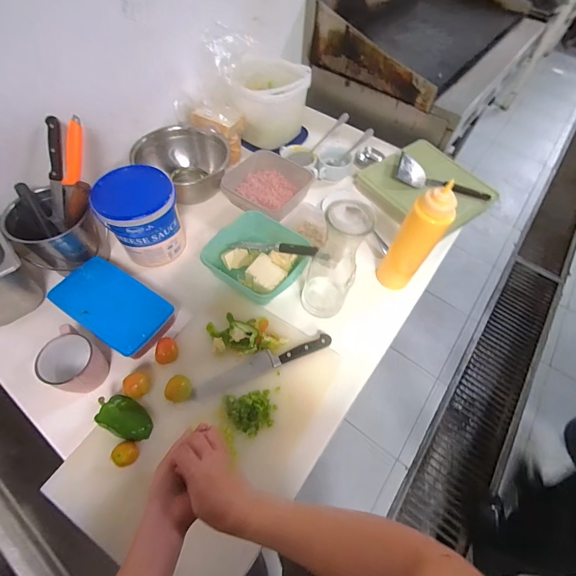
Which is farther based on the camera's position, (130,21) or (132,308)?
(130,21)

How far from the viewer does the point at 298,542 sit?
1.167 feet

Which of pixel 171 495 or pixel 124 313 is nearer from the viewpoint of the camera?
pixel 171 495

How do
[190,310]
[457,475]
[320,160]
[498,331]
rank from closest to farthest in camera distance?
[190,310] → [320,160] → [457,475] → [498,331]

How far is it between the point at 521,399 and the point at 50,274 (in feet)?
6.123

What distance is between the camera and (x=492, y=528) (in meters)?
1.167

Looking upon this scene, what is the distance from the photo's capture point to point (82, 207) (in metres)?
0.649

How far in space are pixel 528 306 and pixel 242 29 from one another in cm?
195.0

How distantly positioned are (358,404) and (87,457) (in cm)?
106.1

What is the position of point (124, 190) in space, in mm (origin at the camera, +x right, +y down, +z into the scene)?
(-340, -202, 655)

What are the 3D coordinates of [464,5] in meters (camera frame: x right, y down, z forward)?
(0.993, -1.589, 1.774)

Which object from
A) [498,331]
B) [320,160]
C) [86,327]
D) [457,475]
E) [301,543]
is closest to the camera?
[301,543]

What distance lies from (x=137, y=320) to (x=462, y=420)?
159.3cm

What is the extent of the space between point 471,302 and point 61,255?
1.853 meters

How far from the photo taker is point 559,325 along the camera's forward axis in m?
1.706

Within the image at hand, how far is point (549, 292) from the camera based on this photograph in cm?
187.0

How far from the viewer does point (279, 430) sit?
568 mm

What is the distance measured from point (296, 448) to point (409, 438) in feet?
3.211

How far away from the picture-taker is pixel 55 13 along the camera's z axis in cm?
66.1

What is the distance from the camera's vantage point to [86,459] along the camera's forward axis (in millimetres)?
547

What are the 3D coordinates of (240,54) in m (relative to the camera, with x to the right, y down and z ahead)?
(-0.121, -0.595, 0.804)

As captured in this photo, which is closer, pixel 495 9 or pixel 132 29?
pixel 132 29

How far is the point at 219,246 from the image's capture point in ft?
2.440
